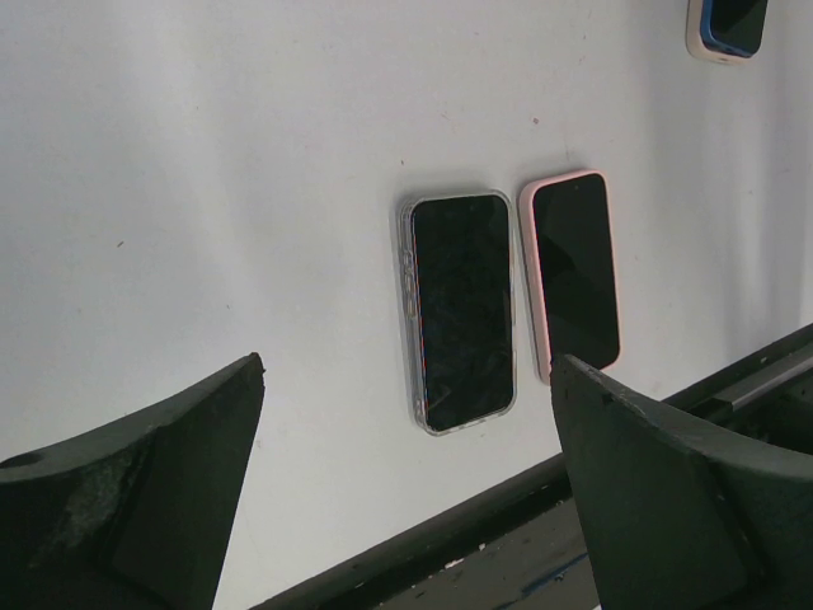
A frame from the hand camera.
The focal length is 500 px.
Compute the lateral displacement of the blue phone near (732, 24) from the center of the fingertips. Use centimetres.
Right by 25.5 centimeters
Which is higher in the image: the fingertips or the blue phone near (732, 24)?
The blue phone near (732, 24)
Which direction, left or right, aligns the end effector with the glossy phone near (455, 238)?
Right
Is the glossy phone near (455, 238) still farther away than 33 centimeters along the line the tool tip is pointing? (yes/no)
No
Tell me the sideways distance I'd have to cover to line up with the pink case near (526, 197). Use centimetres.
Right by 7.8 centimeters
